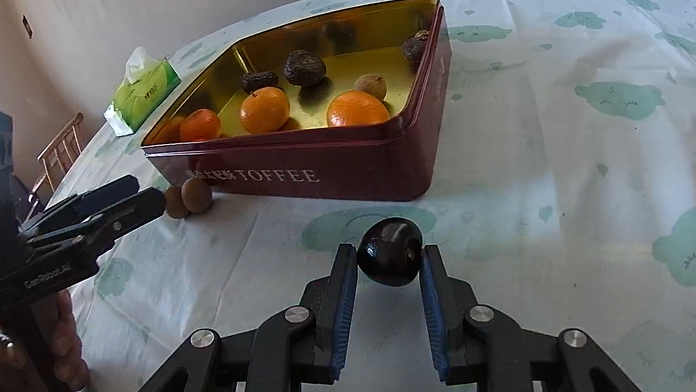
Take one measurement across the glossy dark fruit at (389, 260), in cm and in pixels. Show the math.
True size ≈ 2.6 cm
Opposite edges: (388, 285), (391, 217)
Apparent size = √((391 - 388)² + (285 - 217)²) = 68 px
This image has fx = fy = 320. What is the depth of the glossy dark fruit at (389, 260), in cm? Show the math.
Distance from the camera = focal length · true size / apparent size = 320 · 2.6 / 68 = 12.2 cm
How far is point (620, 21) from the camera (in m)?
0.243
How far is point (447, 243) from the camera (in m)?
0.144
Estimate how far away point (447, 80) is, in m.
0.226
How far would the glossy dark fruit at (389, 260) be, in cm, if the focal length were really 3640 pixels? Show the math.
Distance from the camera = focal length · true size / apparent size = 3640 · 2.6 / 68 = 139.2 cm
